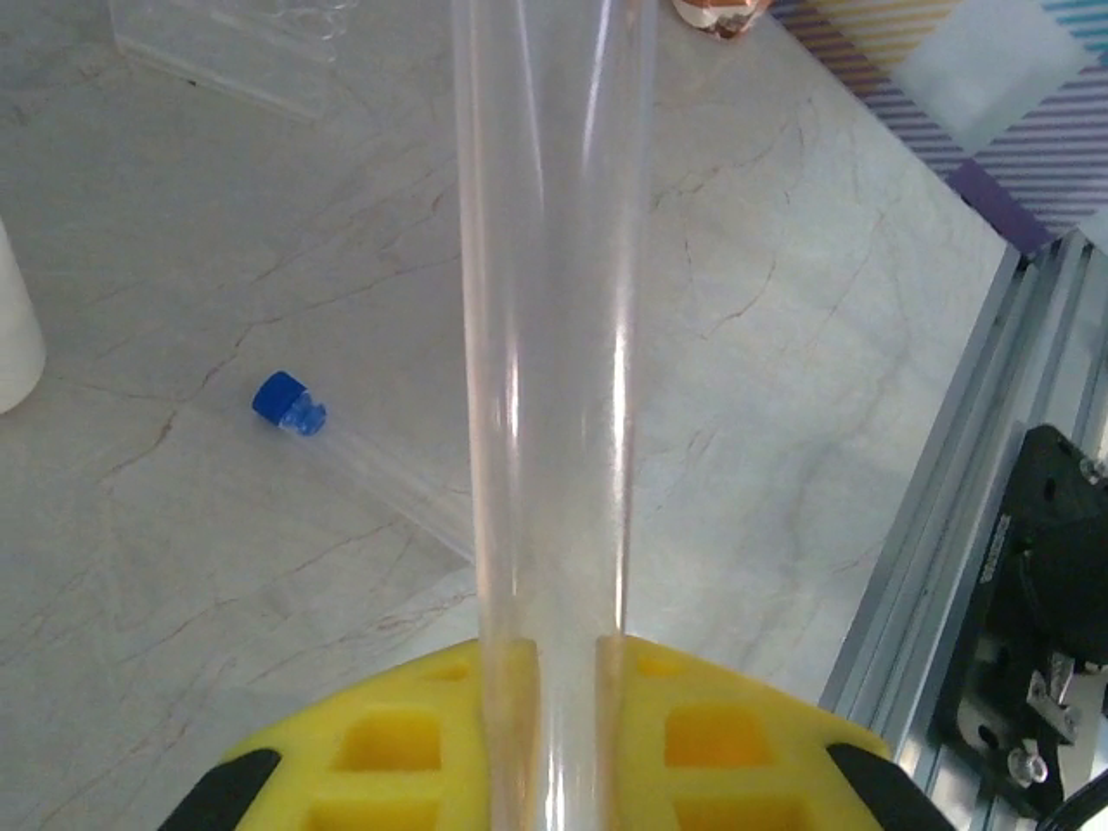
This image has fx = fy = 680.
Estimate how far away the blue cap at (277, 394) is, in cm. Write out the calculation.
True size ~ 1.6 cm
Opposite edges: (262, 416), (291, 376)
Apparent size = sqrt((291 - 262)**2 + (416 - 376)**2) = 49 px
Distance = focal length * true size / apparent size = 680 * 1.6 / 49 = 22.2 cm
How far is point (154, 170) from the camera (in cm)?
24.0
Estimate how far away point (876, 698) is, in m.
0.272
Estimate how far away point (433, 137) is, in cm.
29.5
